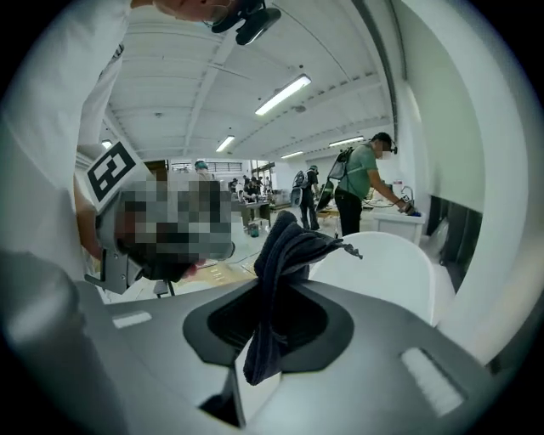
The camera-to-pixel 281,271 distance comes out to 0.10 meters.
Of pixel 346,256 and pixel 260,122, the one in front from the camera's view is pixel 346,256.
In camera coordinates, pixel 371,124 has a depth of 2.59 meters.
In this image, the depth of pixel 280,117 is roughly 2.76 meters.
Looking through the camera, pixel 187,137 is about 2.87 meters away.
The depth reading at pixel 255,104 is 2.19 meters.
